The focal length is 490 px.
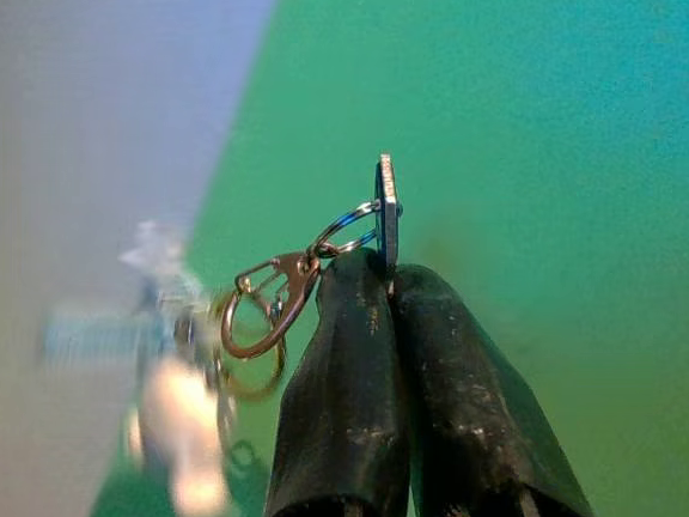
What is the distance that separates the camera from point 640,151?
11.7 centimetres

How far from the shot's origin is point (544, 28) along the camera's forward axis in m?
0.132

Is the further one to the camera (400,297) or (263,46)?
(263,46)

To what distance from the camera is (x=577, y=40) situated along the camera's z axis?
12.7cm

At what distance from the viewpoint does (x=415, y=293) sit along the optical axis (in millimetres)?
80

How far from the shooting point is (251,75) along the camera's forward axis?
0.709ft

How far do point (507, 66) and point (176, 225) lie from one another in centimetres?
17.8

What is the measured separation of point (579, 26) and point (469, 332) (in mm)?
101

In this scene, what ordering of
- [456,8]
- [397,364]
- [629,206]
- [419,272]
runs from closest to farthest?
[397,364]
[419,272]
[629,206]
[456,8]

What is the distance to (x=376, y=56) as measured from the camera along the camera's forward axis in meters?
0.168

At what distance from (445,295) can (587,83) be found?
0.275 ft

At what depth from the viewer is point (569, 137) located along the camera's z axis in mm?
127

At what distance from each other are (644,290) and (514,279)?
30mm

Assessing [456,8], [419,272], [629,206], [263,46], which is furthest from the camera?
[263,46]

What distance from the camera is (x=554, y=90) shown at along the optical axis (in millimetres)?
129

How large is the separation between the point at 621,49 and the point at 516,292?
0.067 metres

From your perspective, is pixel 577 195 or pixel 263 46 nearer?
pixel 577 195

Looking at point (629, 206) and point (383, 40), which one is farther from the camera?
point (383, 40)

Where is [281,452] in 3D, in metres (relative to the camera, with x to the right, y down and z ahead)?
(-0.008, 0.025, 0.062)

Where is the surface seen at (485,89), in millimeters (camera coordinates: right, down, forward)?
(42, -50, 142)

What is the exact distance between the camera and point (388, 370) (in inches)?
2.56

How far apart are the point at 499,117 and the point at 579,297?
0.055 metres

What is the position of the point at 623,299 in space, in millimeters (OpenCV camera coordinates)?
(68, 10, 118)
